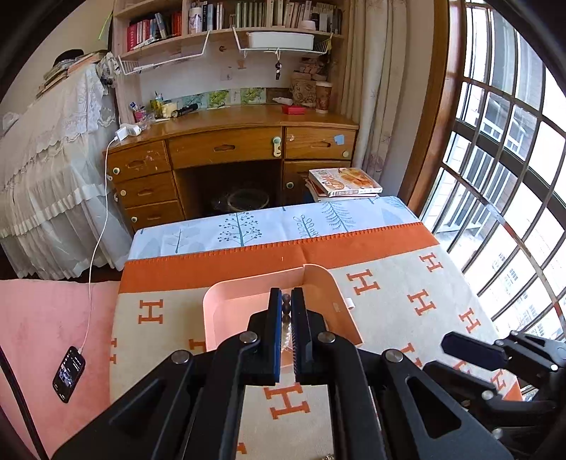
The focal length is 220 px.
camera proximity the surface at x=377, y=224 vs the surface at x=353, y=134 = surface at x=377, y=224
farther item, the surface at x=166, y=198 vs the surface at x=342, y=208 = surface at x=166, y=198
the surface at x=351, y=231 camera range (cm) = 42.1
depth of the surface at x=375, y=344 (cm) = 26.1
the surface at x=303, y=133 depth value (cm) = 83.3
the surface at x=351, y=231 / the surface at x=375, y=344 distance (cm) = 23.0
